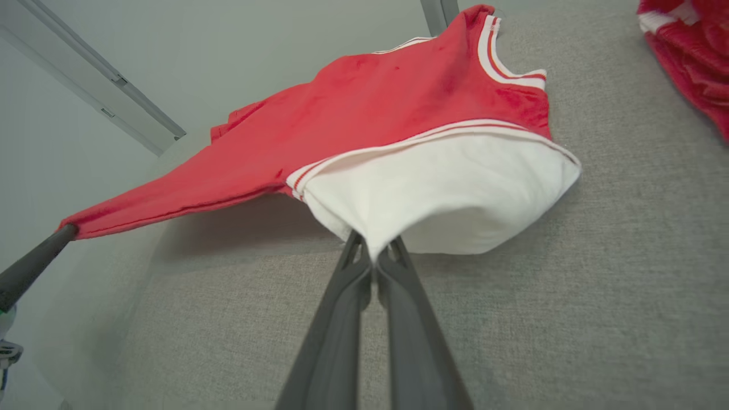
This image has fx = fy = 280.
| the spot at (625, 72) range from camera | 17.6 centimetres. |
| distant one of the spot at (584, 74), the spot at (568, 41) | The spot at (568, 41). |
| camera depth of the spot at (482, 263) | 14.8 centimetres. |
